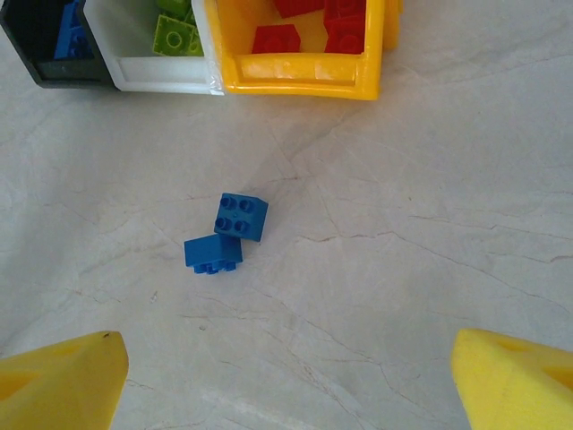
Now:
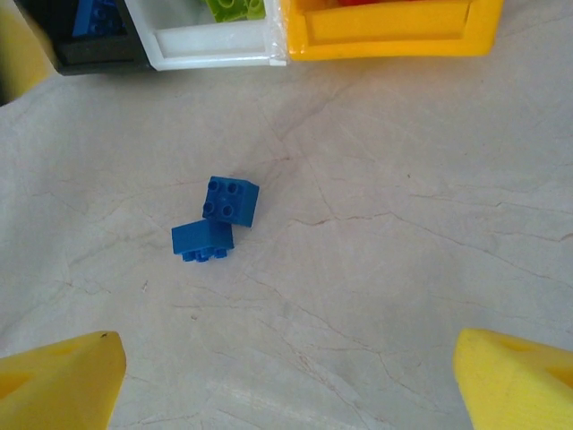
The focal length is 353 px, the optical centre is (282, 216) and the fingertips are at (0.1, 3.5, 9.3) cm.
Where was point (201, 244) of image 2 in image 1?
[213, 257]
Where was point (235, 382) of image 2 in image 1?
[240, 391]
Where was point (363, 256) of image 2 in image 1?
[366, 272]
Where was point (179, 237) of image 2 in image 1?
[191, 250]
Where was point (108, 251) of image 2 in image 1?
[119, 261]
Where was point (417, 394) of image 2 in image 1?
[416, 405]
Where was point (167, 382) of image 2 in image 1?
[174, 390]
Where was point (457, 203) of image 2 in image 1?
[455, 225]
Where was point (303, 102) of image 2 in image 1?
[311, 125]
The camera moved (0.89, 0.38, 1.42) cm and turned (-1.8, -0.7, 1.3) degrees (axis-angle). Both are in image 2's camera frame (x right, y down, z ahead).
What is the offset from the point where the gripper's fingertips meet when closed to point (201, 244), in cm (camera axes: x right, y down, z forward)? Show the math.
Match in image 1: (213, 257)
Lens distortion: small
Without the rotation = (213, 257) rotated by (1.8, 0.7, -1.3) degrees = (218, 247)
Shift in x = 218 - 201 = 17 px
Pixels from centre = 218 - 282 = -64 px
Depth = (focal length · move right - pixels from centre · move ahead) / shift = (353 · 0.89 - (-64) · 1.42) / 17 = (314.17 - (-90.88)) / 17 = 405.05 / 17 = 23.8 cm
Right of the camera = (x - centre x) · depth / focal length = (201 - 282) · 23.8 / 353 = -5.5 cm
Down from the camera = (y - centre y) · depth / focal length = (244 - 216) · 23.8 / 353 = 1.9 cm
From the fingertips = (right, down, depth) - fingertips = (-5.5, 1.9, 23.8) - (0.1, 3.5, 9.3) = (-5.6, -1.6, 14.5) cm
Between the fingers? no
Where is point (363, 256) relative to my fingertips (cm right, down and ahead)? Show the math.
Match in image 1: (366, 272)
Lens distortion: small
Without the rotation = (366, 272) rotated by (1.8, 0.7, -1.3) degrees = (371, 259)
Shift in x = 371 - 363 = 8 px, too small to triangulate
Depth ≈ 22.6 cm
Right of the camera = (x - centre x) · depth / focal length = (363 - 282) · 22.6 / 353 = 5.2 cm
Down from the camera = (y - centre y) · depth / focal length = (256 - 216) · 22.6 / 353 = 2.6 cm
From the fingertips = (right, down, depth) - fingertips = (5.2, 2.6, 22.6) - (0.1, 3.5, 9.3) = (5.1, -0.9, 13.3) cm
Between the fingers? no
